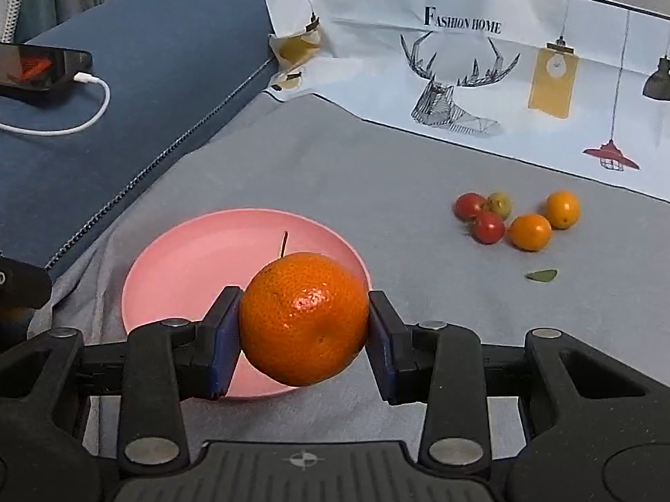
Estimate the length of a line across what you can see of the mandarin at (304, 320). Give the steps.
True span: about 3.5 cm
Edge pixels: (304, 252), (304, 386)
Span in pixels = 386 - 252 = 134 px
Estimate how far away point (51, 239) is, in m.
0.393
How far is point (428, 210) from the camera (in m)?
0.521
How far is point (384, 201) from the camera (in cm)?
53.3
